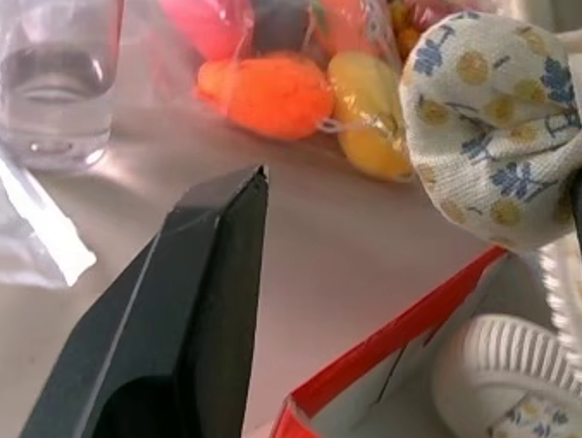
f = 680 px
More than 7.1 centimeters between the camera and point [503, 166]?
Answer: yes
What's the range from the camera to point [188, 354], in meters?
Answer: 0.065 meters
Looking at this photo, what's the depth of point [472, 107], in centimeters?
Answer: 9.8 centimeters
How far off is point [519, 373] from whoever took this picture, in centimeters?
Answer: 24.4 centimeters
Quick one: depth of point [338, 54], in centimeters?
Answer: 41.7 centimeters
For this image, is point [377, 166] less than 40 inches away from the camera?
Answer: yes
